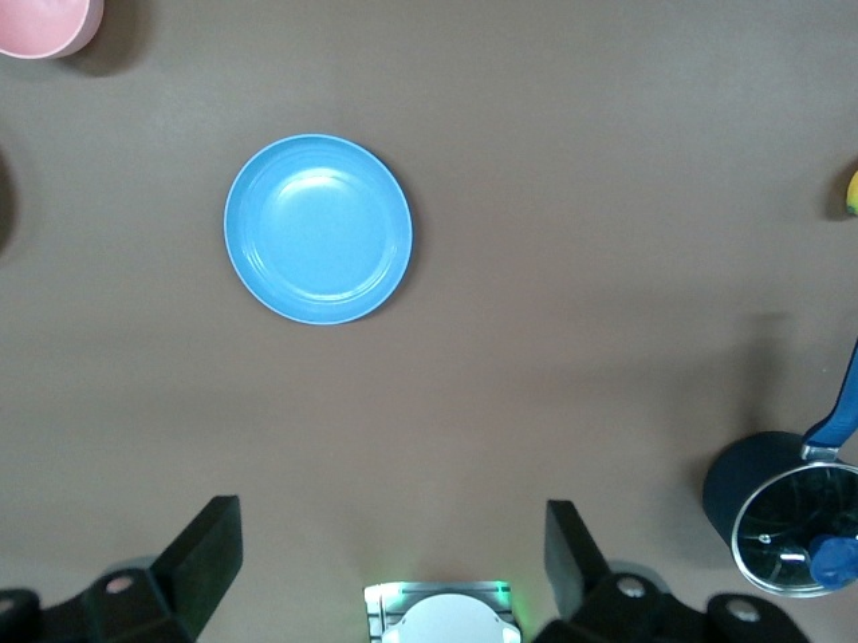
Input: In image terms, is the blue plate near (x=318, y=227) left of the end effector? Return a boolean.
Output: True
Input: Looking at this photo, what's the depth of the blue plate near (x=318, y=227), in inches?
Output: 22.1 in.
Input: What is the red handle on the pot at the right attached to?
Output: The handle is blue, not red, and it is attached to the side of a dark pot with a shiny rim.
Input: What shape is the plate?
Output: Round
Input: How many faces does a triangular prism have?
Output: Five faces
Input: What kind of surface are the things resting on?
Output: They are on a plain, smooth, greyish-beige surface.
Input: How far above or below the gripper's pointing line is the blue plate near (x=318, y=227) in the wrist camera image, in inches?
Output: Up: 4.6 in.
